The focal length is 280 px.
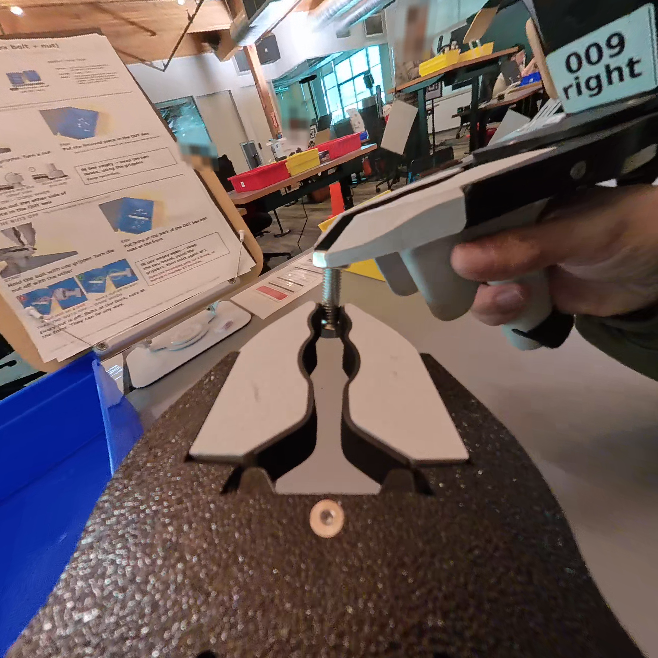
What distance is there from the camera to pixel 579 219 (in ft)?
0.37

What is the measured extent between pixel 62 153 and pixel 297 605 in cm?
56.4

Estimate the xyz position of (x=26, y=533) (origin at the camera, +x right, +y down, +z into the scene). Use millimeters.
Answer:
(-315, 212, 287)

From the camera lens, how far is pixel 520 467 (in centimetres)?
6.1

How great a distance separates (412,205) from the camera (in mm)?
104

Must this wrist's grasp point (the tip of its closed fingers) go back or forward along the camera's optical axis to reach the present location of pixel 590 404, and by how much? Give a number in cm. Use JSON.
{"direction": "forward", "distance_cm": 9.4}

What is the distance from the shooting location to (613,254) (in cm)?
12.0

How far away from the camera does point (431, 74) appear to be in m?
2.51

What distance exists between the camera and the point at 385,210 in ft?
0.36

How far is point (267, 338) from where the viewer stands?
0.10 metres

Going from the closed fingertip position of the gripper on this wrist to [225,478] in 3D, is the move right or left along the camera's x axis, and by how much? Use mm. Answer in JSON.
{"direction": "left", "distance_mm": 22}

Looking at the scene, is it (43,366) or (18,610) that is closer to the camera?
(18,610)

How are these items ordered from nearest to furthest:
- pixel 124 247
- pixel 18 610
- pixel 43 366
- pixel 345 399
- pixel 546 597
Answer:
pixel 546 597
pixel 345 399
pixel 18 610
pixel 43 366
pixel 124 247

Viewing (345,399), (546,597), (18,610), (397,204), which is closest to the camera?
(546,597)

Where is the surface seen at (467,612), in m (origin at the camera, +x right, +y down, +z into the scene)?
(0.020, 0.040, 0.039)

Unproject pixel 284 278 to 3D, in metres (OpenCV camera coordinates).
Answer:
(-0.106, -0.121, 0.657)

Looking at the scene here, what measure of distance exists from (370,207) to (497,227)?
0.186ft

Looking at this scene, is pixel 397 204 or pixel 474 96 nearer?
pixel 397 204

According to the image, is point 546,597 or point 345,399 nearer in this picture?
point 546,597

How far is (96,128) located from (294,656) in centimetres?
59.0

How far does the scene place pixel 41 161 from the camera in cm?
36.5

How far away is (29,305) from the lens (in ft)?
1.13

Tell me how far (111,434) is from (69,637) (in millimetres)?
235

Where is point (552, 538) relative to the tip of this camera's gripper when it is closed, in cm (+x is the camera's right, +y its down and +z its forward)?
(4.1, 4.8, -9.3)

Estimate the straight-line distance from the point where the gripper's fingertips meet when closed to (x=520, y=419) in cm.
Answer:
21.6

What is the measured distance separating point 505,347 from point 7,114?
692 mm

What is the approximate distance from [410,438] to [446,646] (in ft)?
0.11
